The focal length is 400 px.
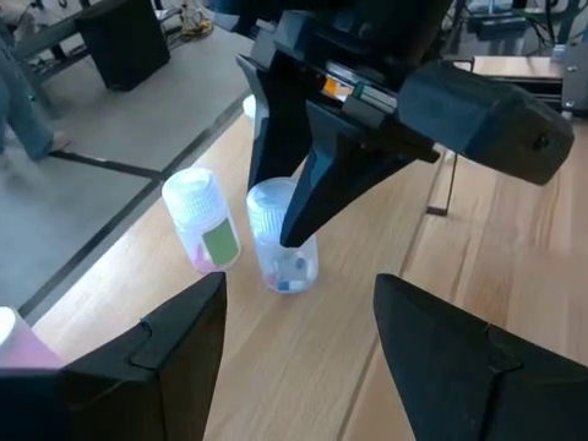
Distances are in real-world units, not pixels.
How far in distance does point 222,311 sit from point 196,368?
2.3 centimetres

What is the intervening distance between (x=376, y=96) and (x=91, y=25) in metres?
3.292

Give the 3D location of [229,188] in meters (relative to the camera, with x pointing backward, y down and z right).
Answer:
(-0.311, -0.026, -0.051)

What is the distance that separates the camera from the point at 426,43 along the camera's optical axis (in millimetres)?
181

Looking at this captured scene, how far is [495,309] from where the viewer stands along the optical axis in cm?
36.3

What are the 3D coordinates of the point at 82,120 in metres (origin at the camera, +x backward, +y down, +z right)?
(-2.753, -0.716, -1.516)

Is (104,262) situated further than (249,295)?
Yes

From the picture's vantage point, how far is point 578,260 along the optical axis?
1.272 ft

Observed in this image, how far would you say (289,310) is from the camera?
0.222 meters

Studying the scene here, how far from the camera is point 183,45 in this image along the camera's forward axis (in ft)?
11.737

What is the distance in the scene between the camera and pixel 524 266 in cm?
39.1

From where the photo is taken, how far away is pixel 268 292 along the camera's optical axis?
0.233 m

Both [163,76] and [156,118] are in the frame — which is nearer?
[156,118]

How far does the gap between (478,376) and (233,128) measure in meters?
0.347

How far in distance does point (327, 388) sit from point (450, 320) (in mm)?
127

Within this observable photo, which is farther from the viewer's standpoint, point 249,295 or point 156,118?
point 156,118

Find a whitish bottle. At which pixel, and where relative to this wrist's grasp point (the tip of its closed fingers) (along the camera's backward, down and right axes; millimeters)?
(290, 268), offset (-110, 7, -6)

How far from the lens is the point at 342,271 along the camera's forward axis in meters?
0.236
